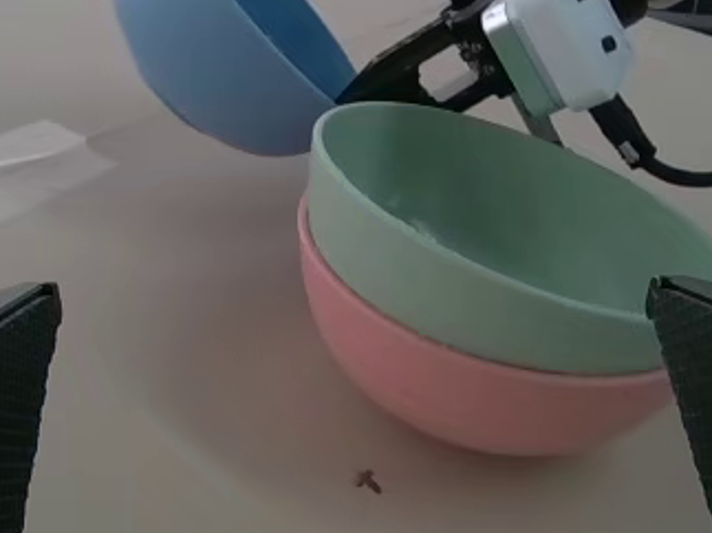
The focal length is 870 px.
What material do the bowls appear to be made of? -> The bowls appear to be made of plastic.
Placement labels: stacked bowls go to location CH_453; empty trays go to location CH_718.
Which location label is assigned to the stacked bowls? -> The stacked bowls are assigned to location CH_453.
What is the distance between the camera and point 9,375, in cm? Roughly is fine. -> ~8 centimetres.
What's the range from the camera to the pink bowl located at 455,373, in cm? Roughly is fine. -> ~24 centimetres.
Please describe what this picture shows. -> The picture shows a green bowl nested in a pink bowl on a pale surface, while a robotic gripper is positioned at a blue bowl behind them.
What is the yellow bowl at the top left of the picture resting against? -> That bowl is blue, not yellow.
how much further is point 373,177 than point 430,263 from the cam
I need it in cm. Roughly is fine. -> ~9 centimetres.
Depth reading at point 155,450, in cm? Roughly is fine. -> ~26 centimetres.
